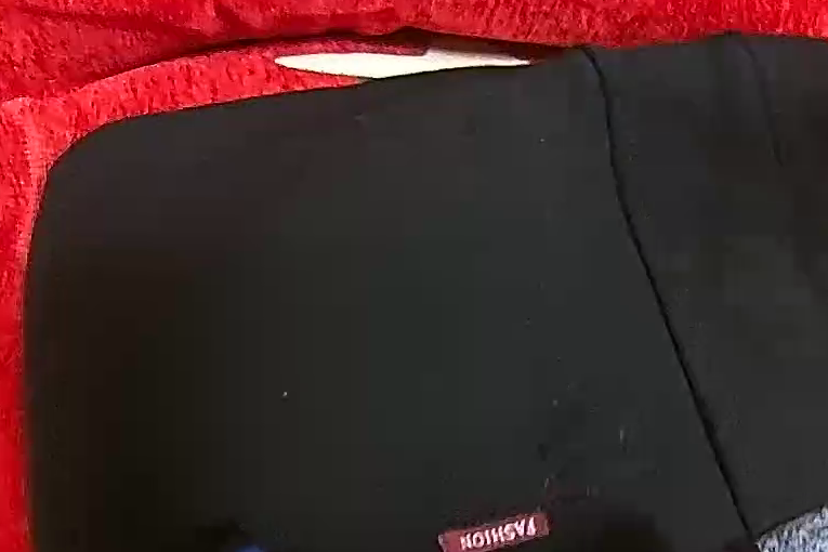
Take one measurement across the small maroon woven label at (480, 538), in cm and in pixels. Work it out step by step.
Real size ≈ 2.1 cm
Endpoints: (441, 547), (548, 525)
Size in the image = √((548 - 441)² + (547 - 525)²) = 109 px
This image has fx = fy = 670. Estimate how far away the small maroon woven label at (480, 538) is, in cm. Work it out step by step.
Distance from the camera = focal length · real size / size in the image = 670 · 2.1 / 109 = 12.9 cm
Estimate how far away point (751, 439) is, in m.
0.14
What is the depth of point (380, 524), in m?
0.12
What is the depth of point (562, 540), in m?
0.12
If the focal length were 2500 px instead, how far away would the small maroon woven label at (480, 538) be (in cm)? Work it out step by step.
Distance from the camera = focal length · real size / size in the image = 2500 · 2.1 / 109 = 48.2 cm
